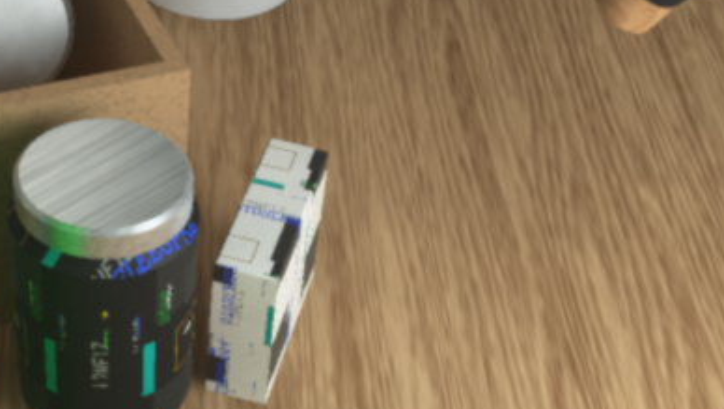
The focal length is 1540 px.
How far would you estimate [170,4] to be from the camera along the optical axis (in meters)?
0.853

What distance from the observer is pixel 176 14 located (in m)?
0.861

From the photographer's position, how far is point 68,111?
61.3 cm

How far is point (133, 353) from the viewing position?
0.594 m

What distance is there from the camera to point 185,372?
0.633 metres

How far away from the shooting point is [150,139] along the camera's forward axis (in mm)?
593

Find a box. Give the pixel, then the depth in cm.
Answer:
(265, 269), 61.0 cm

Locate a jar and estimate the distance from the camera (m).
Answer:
(103, 277), 0.563 m
